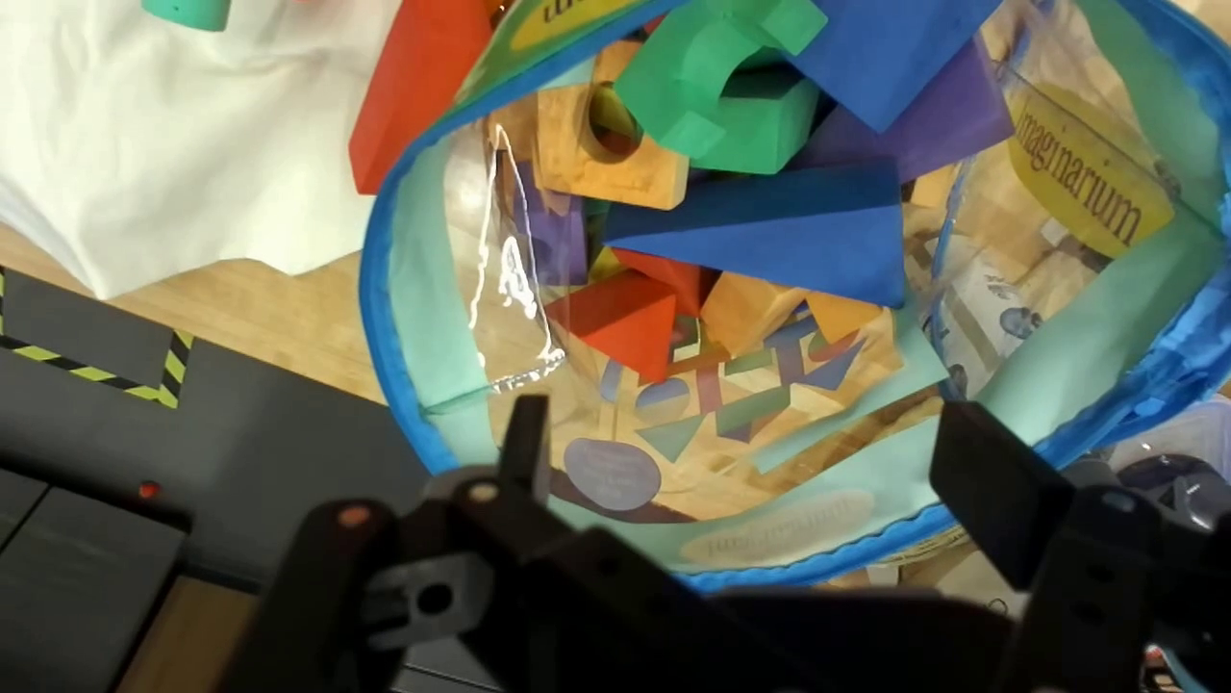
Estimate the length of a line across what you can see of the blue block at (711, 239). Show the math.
Real span ≈ 14.5 cm
Edges: (608, 244), (901, 232)
Apparent span = sqrt((901 - 608)^2 + (244 - 232)^2) = 293 px
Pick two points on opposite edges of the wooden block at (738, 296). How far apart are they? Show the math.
Real span ≈ 4.5 cm
Edges: (719, 278), (775, 329)
Apparent span = sqrt((775 - 719)^2 + (329 - 278)^2) = 76 px
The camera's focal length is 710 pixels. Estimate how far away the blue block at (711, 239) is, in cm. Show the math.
Depth = focal length * real span / apparent span = 710 * 14.5 / 293 = 35.1 cm
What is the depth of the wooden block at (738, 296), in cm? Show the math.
Depth = focal length * real span / apparent span = 710 * 4.5 / 76 = 42.0 cm
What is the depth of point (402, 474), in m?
2.161
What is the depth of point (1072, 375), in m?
0.270
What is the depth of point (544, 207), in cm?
37.3
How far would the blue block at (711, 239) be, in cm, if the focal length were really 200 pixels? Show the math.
Depth = focal length * real span / apparent span = 200 * 14.5 / 293 = 9.9 cm
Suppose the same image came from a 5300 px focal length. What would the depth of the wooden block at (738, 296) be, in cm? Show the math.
Depth = focal length * real span / apparent span = 5300 * 4.5 / 76 = 313.8 cm
